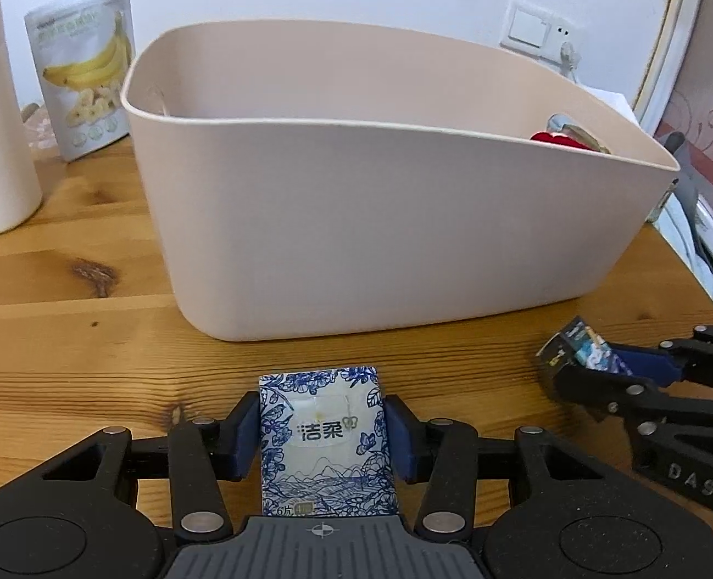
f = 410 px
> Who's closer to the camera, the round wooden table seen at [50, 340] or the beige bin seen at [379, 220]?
beige bin
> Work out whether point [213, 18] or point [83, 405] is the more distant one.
point [213, 18]
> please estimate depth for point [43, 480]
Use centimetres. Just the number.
5.7
